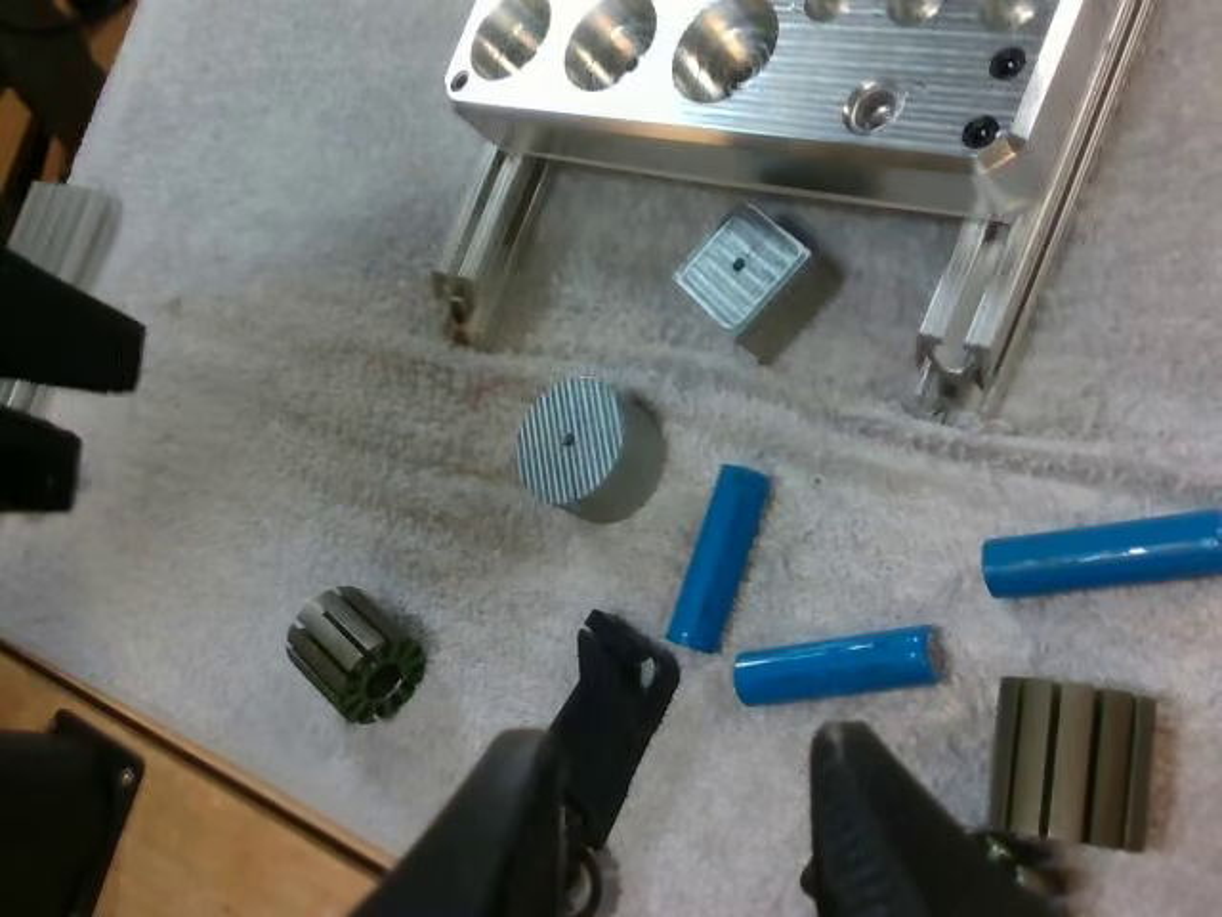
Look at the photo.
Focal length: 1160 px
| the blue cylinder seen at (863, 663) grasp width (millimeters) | 16 |
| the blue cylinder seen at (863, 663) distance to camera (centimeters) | 35.7 |
